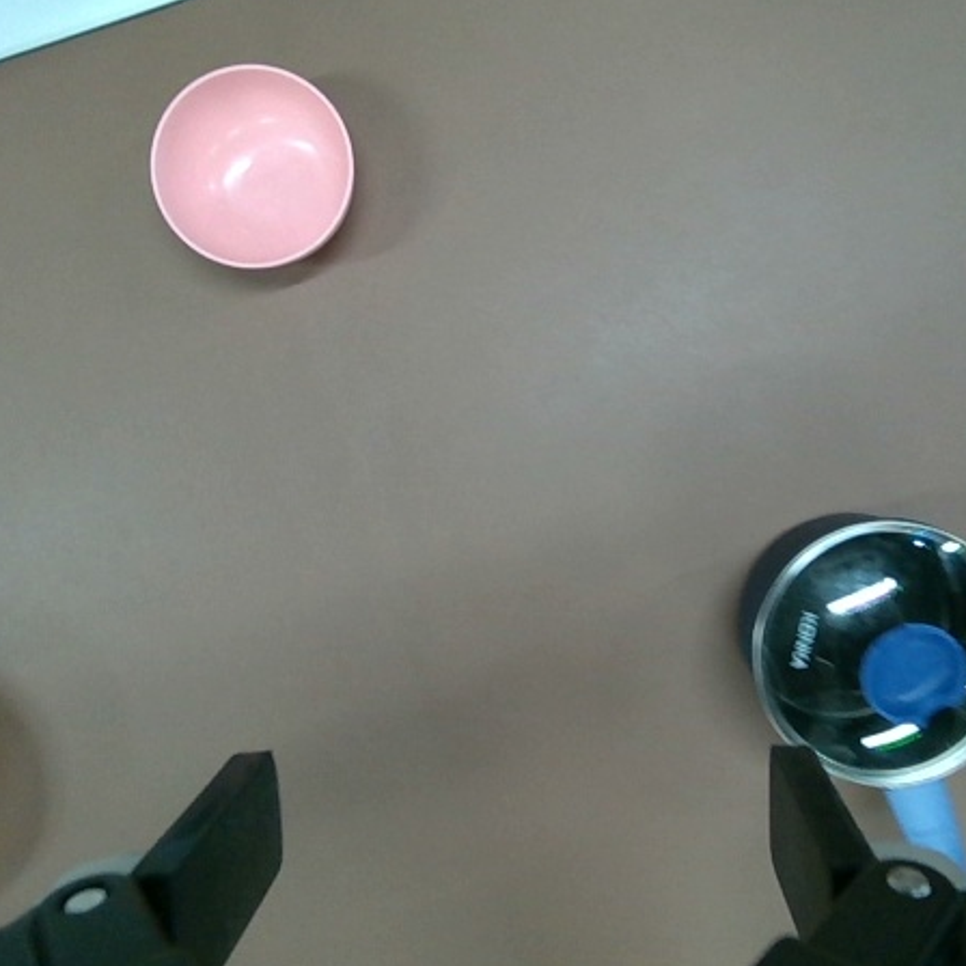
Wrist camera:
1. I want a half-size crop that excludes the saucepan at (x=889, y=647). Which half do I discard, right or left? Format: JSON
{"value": "right"}
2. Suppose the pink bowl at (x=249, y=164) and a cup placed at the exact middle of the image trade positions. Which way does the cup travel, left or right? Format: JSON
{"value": "left"}
